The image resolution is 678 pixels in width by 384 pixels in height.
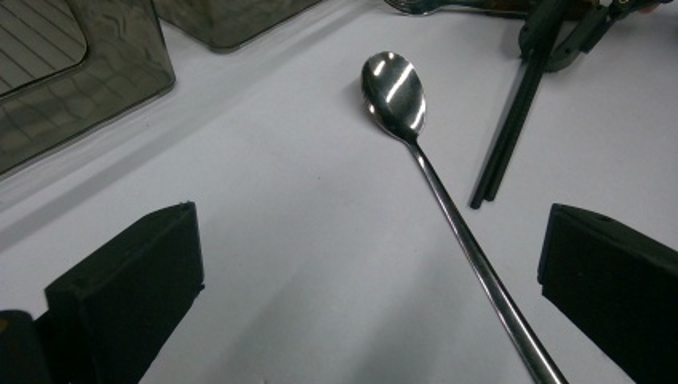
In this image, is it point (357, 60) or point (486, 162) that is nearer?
point (486, 162)

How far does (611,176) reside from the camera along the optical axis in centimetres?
18.5

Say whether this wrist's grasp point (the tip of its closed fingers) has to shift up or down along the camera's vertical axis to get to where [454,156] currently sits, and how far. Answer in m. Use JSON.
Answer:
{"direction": "up", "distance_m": 0.026}

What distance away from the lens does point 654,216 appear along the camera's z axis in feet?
0.564

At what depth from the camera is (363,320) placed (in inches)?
4.99

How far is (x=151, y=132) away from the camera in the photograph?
0.545 feet

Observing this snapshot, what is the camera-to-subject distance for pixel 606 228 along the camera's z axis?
0.069 meters

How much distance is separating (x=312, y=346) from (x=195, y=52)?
0.582 ft

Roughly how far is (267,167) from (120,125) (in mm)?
75

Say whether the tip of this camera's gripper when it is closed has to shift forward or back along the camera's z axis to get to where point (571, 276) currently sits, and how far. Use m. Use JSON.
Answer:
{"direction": "back", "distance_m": 0.040}

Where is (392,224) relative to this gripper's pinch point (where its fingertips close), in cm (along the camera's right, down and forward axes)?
(1.4, 0.7, 3.8)

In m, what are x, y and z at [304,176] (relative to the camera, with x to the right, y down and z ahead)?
(-0.016, -0.007, 0.161)

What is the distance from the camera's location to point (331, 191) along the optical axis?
6.23 inches

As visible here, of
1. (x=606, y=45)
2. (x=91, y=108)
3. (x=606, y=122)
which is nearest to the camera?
(x=91, y=108)

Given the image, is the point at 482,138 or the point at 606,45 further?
the point at 606,45

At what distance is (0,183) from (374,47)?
0.677 ft

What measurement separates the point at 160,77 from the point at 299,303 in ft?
0.438

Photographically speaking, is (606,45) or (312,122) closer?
(312,122)

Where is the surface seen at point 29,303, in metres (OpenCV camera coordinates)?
(-0.103, 0.037, 0.115)

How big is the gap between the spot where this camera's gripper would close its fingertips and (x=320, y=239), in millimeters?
37

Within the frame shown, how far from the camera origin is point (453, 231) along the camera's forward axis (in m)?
0.153

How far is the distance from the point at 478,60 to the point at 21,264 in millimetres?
264

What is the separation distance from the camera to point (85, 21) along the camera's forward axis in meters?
0.133

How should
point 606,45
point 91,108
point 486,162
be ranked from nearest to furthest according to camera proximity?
point 91,108 → point 486,162 → point 606,45

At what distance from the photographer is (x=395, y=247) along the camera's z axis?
145 millimetres

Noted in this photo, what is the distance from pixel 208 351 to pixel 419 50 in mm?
213

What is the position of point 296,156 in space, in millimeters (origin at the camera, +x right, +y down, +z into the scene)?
(-20, -17, 168)
